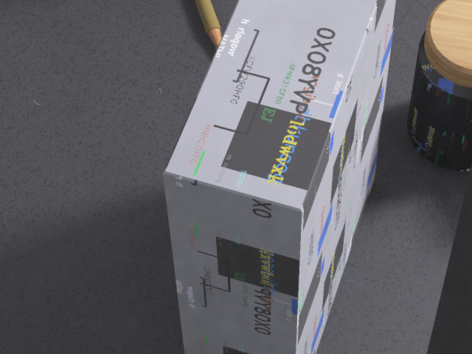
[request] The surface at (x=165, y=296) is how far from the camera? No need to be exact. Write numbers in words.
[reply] seven hundred forty-two millimetres
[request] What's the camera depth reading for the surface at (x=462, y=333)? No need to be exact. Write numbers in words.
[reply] five hundred six millimetres
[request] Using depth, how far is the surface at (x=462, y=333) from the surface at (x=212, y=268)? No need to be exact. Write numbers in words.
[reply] one hundred twenty-six millimetres
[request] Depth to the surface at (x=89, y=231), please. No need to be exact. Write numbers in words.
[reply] seven hundred sixty-six millimetres
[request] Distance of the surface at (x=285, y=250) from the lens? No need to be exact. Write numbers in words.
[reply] five hundred fifty-one millimetres
